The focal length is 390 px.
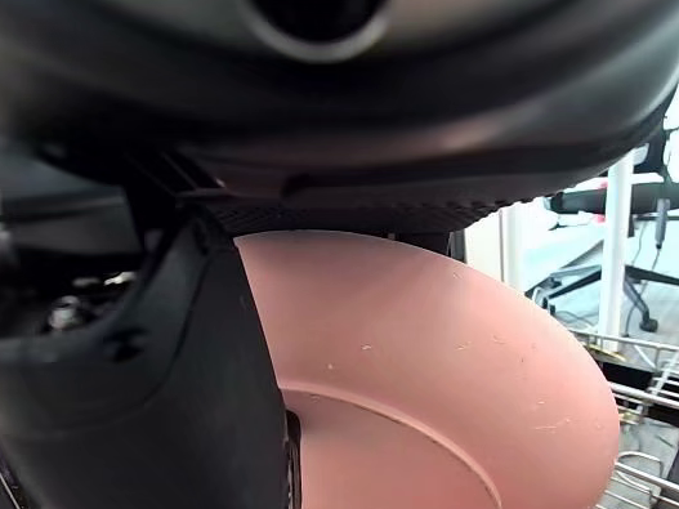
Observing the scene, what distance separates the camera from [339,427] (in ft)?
0.419

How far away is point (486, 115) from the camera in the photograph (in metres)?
0.053

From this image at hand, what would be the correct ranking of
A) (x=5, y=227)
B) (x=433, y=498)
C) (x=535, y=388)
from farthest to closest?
(x=433, y=498)
(x=535, y=388)
(x=5, y=227)

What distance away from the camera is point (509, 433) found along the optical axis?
0.100m

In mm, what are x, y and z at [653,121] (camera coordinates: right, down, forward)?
(49, -21, 60)

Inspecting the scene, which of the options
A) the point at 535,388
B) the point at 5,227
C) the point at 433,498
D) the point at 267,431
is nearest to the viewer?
the point at 5,227

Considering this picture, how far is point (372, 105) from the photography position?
0.169 ft

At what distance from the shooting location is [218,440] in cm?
6.3

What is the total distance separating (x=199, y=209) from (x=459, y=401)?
0.249 feet

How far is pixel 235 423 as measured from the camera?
2.61 inches

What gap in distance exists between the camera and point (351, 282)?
96 mm

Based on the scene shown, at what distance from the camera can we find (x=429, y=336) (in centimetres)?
9.6

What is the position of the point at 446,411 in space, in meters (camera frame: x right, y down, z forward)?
(0.027, 0.039, 0.096)

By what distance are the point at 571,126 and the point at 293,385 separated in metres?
0.080

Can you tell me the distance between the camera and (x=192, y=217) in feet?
0.197

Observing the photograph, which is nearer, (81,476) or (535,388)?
(81,476)

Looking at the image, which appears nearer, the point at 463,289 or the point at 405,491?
the point at 463,289

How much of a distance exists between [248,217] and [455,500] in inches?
4.81

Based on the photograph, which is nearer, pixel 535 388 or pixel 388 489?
pixel 535 388

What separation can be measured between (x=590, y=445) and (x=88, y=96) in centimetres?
13.8

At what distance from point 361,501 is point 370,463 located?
0.090 feet

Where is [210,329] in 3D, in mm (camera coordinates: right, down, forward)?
(-20, 12, 62)

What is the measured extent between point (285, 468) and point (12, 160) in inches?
2.91
